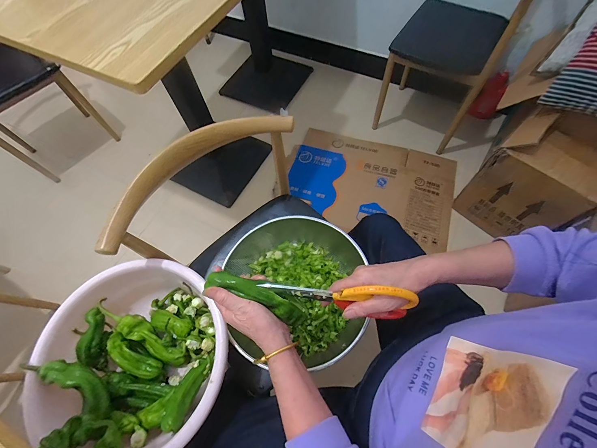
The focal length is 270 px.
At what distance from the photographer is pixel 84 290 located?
52.2 cm

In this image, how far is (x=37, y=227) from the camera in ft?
4.183

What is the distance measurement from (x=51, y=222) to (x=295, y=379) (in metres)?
1.518

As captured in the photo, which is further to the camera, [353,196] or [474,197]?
[353,196]

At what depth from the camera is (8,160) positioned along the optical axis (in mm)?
1327

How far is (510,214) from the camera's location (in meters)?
0.900

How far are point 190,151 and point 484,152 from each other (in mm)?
1284

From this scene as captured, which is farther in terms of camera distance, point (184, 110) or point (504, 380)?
point (184, 110)

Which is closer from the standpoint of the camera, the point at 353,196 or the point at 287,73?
the point at 353,196

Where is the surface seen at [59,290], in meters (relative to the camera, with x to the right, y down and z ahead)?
(-1.121, 0.312, 1.259)

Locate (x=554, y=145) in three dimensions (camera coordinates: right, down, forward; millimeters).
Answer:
(709, -217, 745)

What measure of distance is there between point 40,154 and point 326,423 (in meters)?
1.848

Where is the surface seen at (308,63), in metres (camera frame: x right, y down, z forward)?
(0.058, -0.932, 1.563)

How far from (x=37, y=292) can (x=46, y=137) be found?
0.781m

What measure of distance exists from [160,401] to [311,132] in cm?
117.1

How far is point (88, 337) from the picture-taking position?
0.506 meters

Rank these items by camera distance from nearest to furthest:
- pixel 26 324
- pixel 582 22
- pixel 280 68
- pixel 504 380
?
pixel 504 380
pixel 582 22
pixel 26 324
pixel 280 68

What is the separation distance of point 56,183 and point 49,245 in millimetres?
298

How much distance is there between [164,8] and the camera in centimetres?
59.1

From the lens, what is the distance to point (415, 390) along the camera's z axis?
12.79 inches

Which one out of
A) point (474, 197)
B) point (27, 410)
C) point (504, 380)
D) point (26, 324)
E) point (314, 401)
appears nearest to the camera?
point (504, 380)

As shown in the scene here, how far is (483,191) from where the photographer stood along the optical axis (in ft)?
3.010

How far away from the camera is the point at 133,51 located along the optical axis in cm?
52.9
